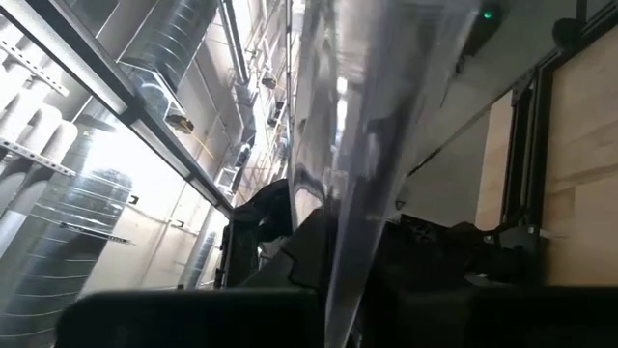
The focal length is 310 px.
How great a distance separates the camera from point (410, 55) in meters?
0.07

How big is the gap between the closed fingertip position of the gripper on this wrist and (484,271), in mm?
471

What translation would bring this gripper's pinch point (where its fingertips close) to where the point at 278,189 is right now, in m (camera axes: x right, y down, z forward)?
(-0.056, 0.004, 0.365)

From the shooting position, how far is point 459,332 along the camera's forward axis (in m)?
0.04

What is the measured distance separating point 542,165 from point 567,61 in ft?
0.64

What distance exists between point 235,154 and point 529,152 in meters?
4.31

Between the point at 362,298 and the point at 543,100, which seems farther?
the point at 543,100

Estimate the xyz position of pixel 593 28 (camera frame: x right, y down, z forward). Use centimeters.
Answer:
(44.5, -22.9, 48.3)

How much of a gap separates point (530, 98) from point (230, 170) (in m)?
4.25

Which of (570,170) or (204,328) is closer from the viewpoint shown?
(204,328)

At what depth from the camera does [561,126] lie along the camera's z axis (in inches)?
19.98

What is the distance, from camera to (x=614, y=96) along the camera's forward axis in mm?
425

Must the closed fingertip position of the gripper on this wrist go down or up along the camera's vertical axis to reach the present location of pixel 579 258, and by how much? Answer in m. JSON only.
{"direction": "down", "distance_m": 0.091}

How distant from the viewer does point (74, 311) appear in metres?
0.03

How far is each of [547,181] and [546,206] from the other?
43 millimetres

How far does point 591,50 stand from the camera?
492 millimetres

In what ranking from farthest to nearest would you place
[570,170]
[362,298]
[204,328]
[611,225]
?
[570,170] → [611,225] → [362,298] → [204,328]

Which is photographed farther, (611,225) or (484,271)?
(484,271)

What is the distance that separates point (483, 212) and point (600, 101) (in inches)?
11.28

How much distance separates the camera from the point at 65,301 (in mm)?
2082

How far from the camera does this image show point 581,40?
1.645 ft

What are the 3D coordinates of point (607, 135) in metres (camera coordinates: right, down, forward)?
(0.405, -0.053, 0.417)

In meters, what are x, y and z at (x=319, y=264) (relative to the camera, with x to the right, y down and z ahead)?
(0.002, 0.020, 0.068)

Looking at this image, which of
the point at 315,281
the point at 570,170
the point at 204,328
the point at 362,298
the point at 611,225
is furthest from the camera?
the point at 570,170

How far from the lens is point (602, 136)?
1.393 ft

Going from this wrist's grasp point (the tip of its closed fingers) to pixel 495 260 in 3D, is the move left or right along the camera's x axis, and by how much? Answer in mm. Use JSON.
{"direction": "right", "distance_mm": 276}

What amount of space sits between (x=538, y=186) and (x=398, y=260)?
56.5 cm
